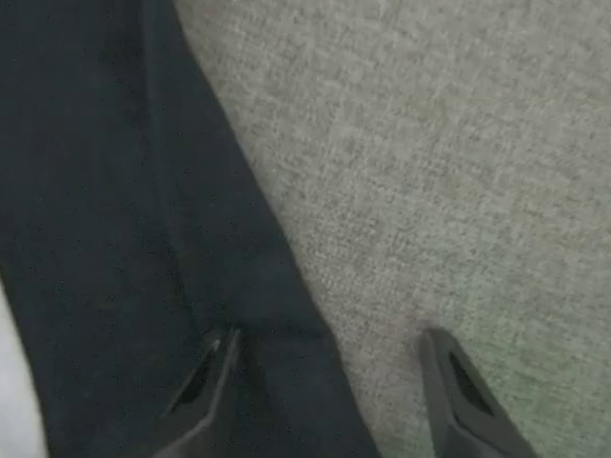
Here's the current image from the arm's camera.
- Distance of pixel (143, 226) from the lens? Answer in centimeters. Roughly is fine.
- 10 centimeters
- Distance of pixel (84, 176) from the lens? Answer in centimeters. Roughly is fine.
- 10 centimeters
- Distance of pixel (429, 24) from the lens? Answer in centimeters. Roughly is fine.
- 11 centimeters
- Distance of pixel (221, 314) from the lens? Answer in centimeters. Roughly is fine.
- 10 centimeters
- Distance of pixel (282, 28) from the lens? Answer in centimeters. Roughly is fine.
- 11 centimeters
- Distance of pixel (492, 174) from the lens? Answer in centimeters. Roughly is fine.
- 11 centimeters
